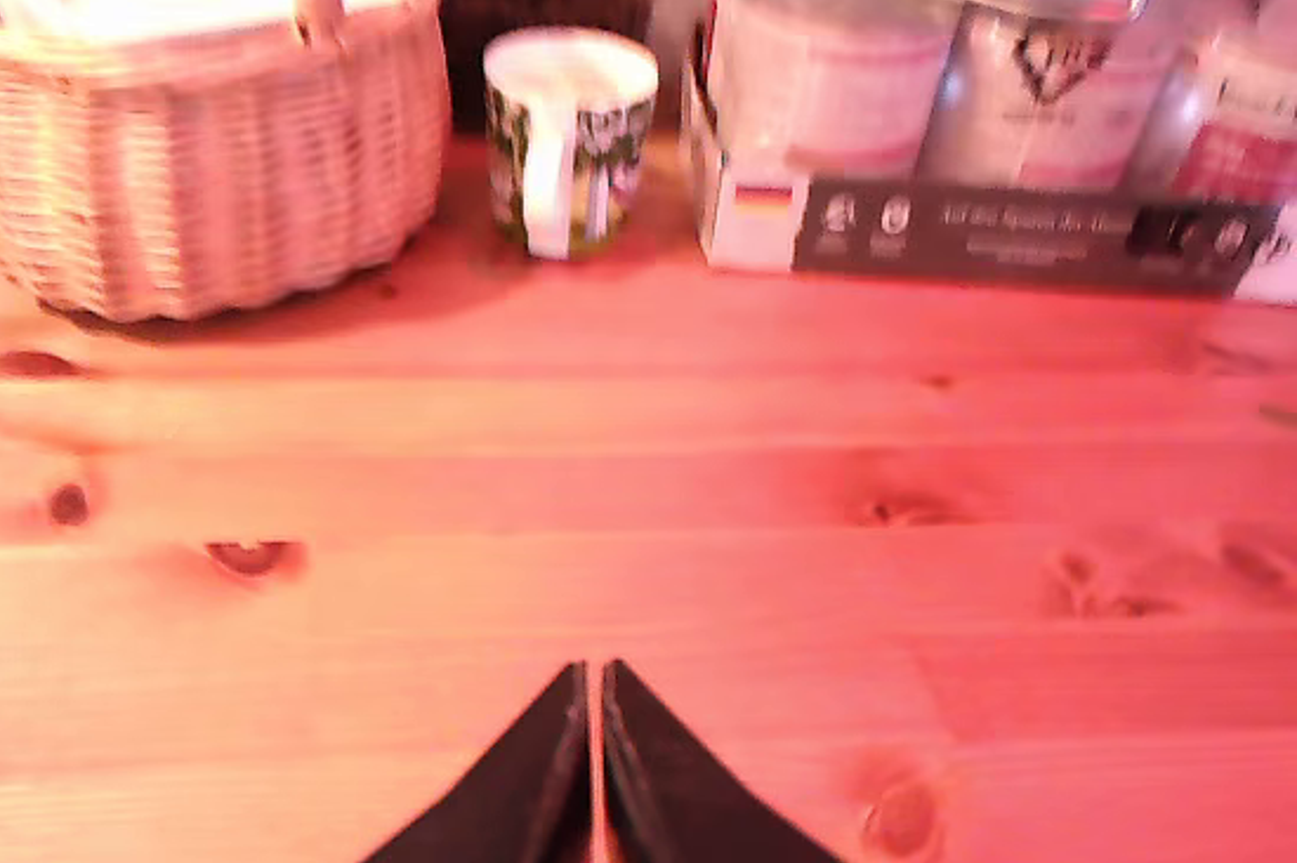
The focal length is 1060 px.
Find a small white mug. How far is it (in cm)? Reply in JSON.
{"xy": [571, 142], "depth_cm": 47.9}
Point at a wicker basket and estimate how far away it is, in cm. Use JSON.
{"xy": [178, 147], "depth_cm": 40.6}
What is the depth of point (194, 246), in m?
0.432
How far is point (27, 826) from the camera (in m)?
0.289
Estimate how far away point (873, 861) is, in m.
0.295
